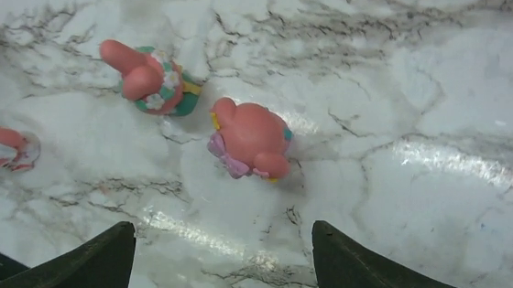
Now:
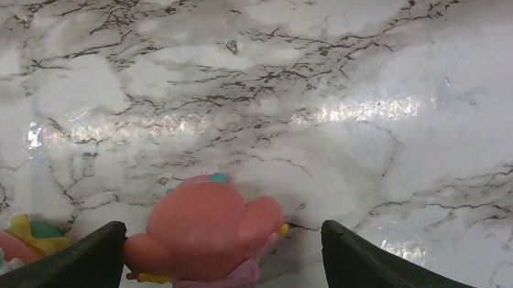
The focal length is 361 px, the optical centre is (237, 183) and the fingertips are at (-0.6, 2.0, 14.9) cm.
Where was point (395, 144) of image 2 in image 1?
[439, 93]
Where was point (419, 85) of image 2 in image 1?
[473, 57]
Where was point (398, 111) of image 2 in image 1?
[451, 71]
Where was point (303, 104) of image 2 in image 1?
[382, 48]
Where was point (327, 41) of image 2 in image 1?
[416, 9]
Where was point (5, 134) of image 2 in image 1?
[188, 17]
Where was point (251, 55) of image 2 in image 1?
[359, 5]
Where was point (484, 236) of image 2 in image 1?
[485, 183]
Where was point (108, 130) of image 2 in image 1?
[248, 30]
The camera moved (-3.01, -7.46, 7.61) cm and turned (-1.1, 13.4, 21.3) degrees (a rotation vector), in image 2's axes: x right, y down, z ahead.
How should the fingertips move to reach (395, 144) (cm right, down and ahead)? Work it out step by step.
In image 1: (439, 93)
Lens distortion: small
Corrected for the turn = (439, 93) rotated by (1.1, -13.4, -21.3) degrees = (299, 46)
Parallax in y = 46 - 144 = -98 px
Pixels from centre = 46 - 183 = -137 px
Depth = (focal length · move down - pixels from centre · move ahead) / parallax = (361 · (-7.46) - (-137) · 7.61) / (-98) = (-2693.06 - (-1042.57)) / (-98) = -1650.49 / (-98) = 16.8 cm
Right of the camera = (x - centre x) · depth / focal length = (395 - 237) · 16.8 / 361 = 7.4 cm
Down from the camera = (y - centre y) · depth / focal length = (144 - 183) · 16.8 / 361 = -1.8 cm
From the fingertips = (right, down, depth) - fingertips = (7.4, -1.8, 16.8) - (-0.6, 2.0, 14.9) = (8.0, -3.8, 1.9) cm
If I closed now, would that point be between the fingertips? no
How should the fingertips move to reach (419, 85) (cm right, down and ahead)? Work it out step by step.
In image 1: (473, 57)
Lens distortion: small
Corrected for the turn = (473, 57) rotated by (1.1, -13.4, -21.3) degrees = (315, 6)
Parallax in x = 315 - 419 = -104 px
Pixels from centre = 315 - 237 = 78 px
Depth = (focal length · move right - pixels from centre · move ahead) / parallax = (361 · (-3.01) - 78 · 7.61) / (-104) = (-1086.61 - 593.58) / (-104) = -1680.19 / (-104) = 16.2 cm
Right of the camera ≈ 8.3 cm
Down from the camera ≈ -4.5 cm
From the fingertips = (right, down, depth) - fingertips = (8.3, -4.5, 16.2) - (-0.6, 2.0, 14.9) = (8.9, -6.5, 1.3) cm
If I closed now, would that point be between the fingertips? no
